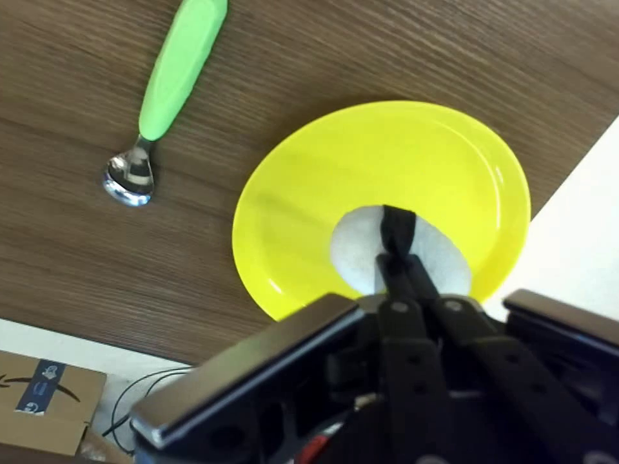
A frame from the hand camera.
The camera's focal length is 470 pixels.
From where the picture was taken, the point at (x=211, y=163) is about 28.3 cm away.
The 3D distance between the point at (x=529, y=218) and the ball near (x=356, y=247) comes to 15.3 cm.
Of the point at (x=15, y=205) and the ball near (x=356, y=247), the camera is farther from the point at (x=15, y=205).
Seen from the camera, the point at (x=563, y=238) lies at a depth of 112.1 cm.
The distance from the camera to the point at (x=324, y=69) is 25.6 cm.
